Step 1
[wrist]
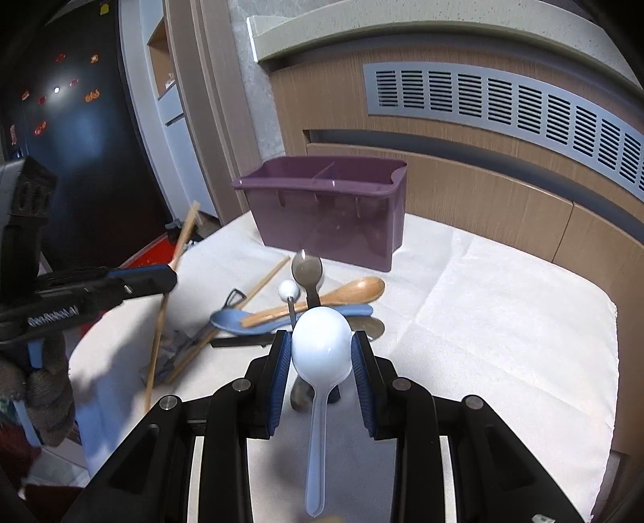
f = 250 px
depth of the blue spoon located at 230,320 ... 23.3 cm
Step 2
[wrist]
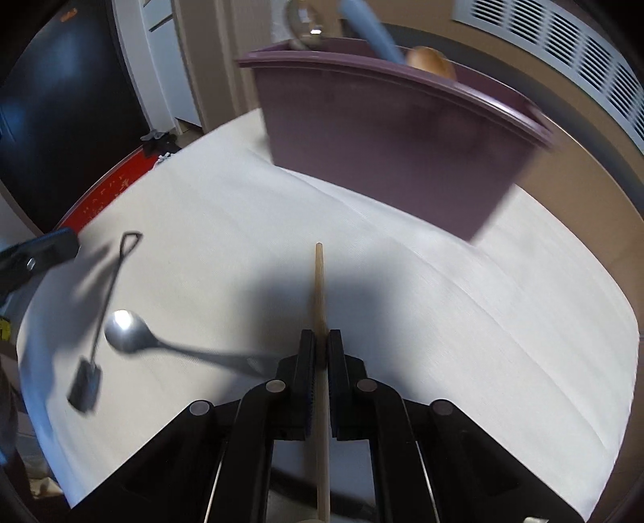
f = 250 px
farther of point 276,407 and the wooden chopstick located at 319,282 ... the wooden chopstick located at 319,282
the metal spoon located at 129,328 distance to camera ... 12.9 cm
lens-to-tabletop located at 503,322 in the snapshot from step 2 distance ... 13.2 cm
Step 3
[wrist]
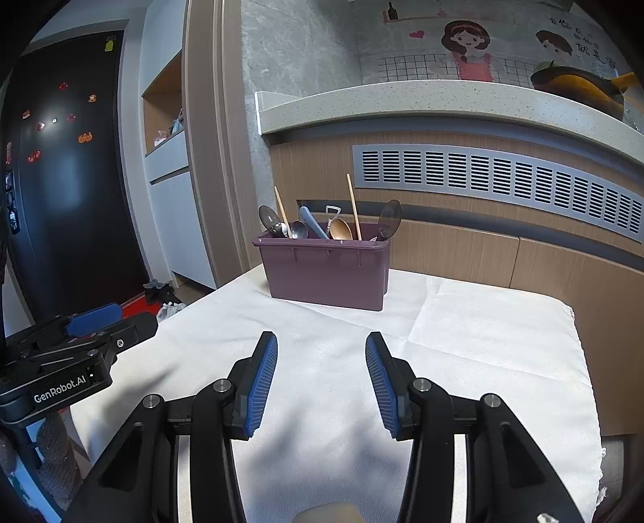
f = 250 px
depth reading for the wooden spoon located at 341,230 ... 37.2 cm
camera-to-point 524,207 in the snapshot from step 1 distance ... 22.9 cm
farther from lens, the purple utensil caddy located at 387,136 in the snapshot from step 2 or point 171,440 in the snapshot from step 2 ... the purple utensil caddy located at 387,136 in the snapshot from step 2
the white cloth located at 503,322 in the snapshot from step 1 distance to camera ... 19.2 cm
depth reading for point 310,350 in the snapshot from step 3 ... 28.5 cm
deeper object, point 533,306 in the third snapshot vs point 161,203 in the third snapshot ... point 161,203 in the third snapshot
